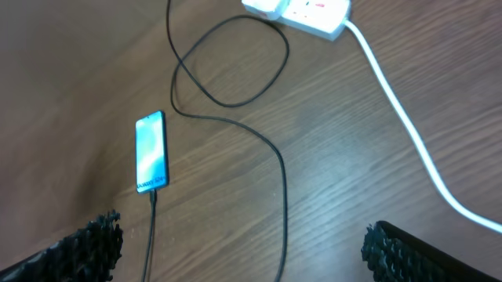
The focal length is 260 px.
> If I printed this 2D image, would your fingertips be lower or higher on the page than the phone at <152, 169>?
Lower
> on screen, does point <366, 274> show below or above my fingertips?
Below
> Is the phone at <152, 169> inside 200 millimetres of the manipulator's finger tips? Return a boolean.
False
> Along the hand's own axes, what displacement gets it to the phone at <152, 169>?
186 millimetres to the left, then 181 millimetres down, then 345 millimetres forward
